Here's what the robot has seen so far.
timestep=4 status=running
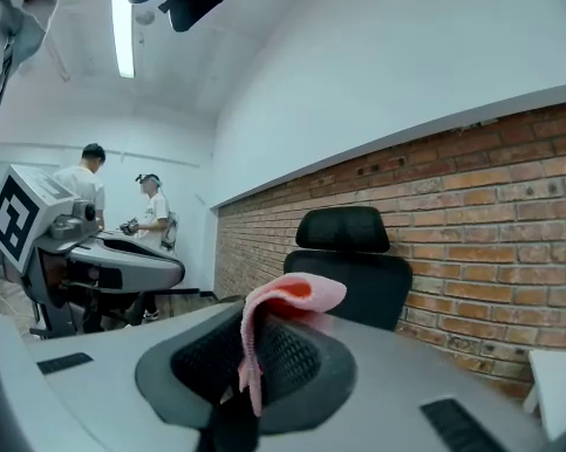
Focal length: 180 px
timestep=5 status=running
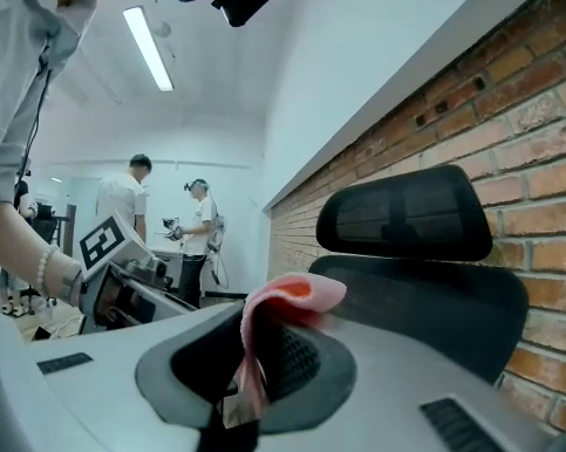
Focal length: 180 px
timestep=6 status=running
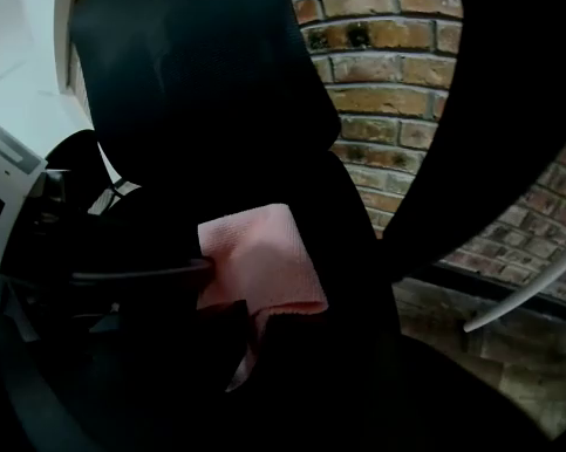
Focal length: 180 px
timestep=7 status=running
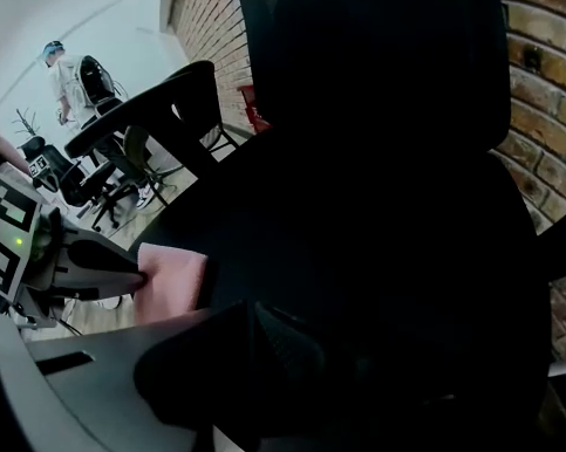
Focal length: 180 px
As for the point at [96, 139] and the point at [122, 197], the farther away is the point at [122, 197].
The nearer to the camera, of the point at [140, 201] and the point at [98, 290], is the point at [98, 290].
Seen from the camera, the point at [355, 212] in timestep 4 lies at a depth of 68.8 cm.
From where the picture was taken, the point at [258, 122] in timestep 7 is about 70.3 cm away.
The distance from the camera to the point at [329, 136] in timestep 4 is 78.6 cm.
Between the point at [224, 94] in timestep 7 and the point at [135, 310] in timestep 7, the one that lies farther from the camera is the point at [224, 94] in timestep 7.
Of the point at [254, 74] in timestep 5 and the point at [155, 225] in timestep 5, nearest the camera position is the point at [254, 74] in timestep 5.
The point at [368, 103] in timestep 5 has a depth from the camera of 43.6 cm.
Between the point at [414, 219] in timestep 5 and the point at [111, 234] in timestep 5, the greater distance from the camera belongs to the point at [414, 219] in timestep 5.
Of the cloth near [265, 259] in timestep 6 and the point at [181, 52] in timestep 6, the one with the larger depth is the point at [181, 52] in timestep 6.
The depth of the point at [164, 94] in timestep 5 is 219.1 cm.
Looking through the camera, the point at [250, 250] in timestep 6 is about 13.9 cm away.
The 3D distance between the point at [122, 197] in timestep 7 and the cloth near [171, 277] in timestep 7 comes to 217.4 cm.
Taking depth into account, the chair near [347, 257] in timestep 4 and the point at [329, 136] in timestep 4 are 55.9 cm apart.
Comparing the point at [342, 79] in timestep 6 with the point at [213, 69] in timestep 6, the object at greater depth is the point at [342, 79] in timestep 6.
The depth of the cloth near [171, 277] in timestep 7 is 17.7 cm.
